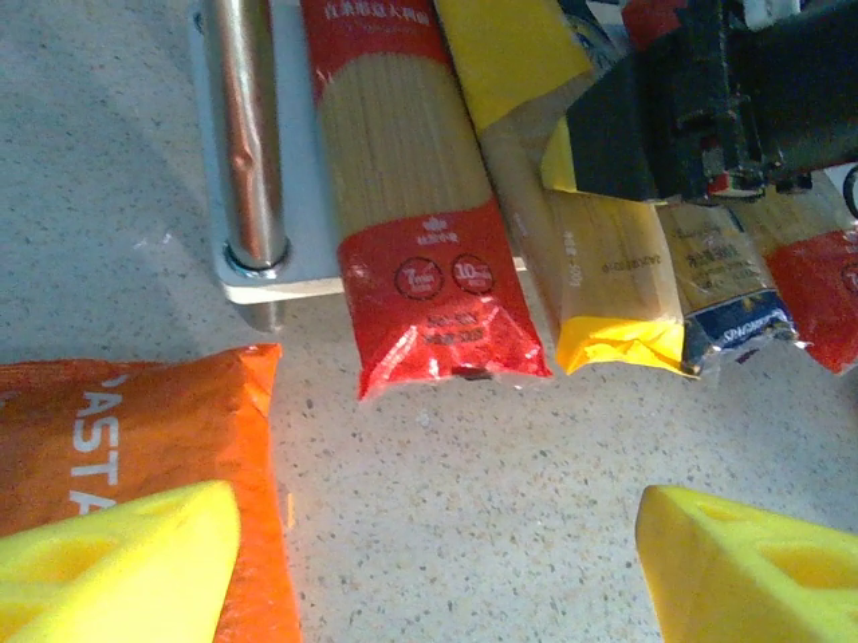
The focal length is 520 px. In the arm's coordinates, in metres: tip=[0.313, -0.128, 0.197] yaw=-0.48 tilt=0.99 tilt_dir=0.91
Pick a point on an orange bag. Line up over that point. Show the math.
Orange bag: at (136, 429)
Going straight down, the gripper lands at: (334, 567)
Error right in the image ≈ -0.091 m
Error up in the image ≈ 0.046 m
Image right, in the arm's axes = (cos(yaw), sin(yaw)) = (cos(-0.48), sin(-0.48)) = (0.887, -0.462)
Image up, in the arm's axes = (-sin(yaw), cos(yaw)) = (0.462, 0.887)
Move = error right · image right + error up · image up = -0.091 · (0.887, -0.462) + 0.046 · (0.462, 0.887) = (-0.059, 0.083) m
Target = tip + move = (0.313, -0.128) + (-0.059, 0.083) = (0.254, -0.045) m
Distance to move = √((-0.059)² + 0.083²) = 0.102 m
Lined up to begin with (within 0.02 m)? 0.102 ≥ 0.02, so no
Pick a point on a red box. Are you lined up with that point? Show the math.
Red box: at (417, 228)
Going straight down, the gripper lands at: (334, 567)
Error right in the image ≈ 0.014 m
Error up in the image ≈ 0.134 m
Image right, in the arm's axes = (cos(yaw), sin(yaw)) = (cos(-0.48), sin(-0.48)) = (0.887, -0.462)
Image up, in the arm's axes = (-sin(yaw), cos(yaw)) = (0.462, 0.887)
Move = error right · image right + error up · image up = 0.014 · (0.887, -0.462) + 0.134 · (0.462, 0.887) = (0.074, 0.112) m
Target = tip + move = (0.313, -0.128) + (0.074, 0.112) = (0.387, -0.016) m
Distance to move = √(0.074² + 0.112²) = 0.134 m
Lined up (within 0.02 m)? 0.134 ≥ 0.02, so no
